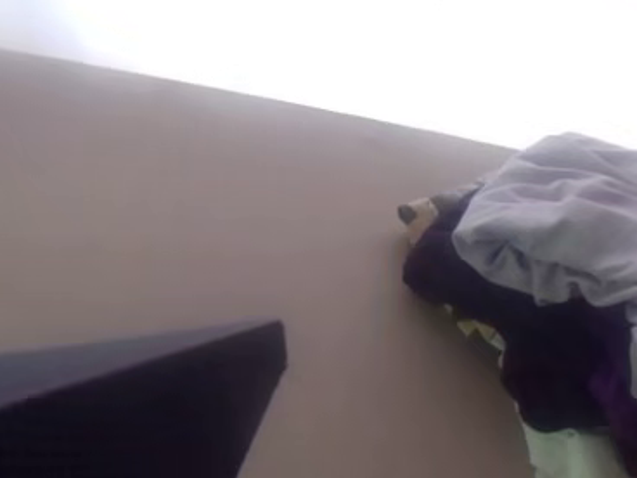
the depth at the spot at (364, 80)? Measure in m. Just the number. 0.849
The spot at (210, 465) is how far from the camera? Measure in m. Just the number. 0.086
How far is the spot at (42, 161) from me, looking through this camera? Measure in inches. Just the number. 22.4
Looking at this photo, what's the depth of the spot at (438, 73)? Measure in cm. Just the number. 80.8
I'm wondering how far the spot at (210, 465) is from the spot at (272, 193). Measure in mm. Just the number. 481
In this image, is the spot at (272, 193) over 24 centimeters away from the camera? Yes.
